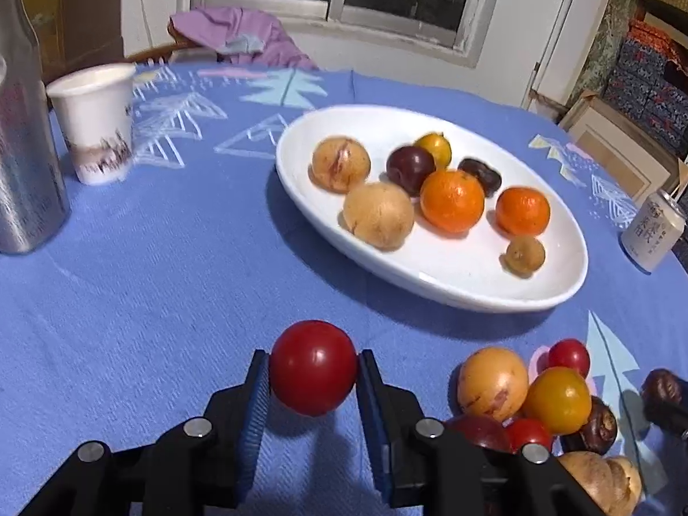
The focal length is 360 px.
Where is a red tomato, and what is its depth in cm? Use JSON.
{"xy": [312, 361], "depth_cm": 11.2}
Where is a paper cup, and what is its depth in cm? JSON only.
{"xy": [91, 100], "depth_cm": 19.2}
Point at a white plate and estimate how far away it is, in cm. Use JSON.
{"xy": [460, 272], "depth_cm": 22.1}
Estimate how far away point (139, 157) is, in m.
0.277
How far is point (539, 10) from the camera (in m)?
0.916
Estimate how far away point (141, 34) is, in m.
1.012
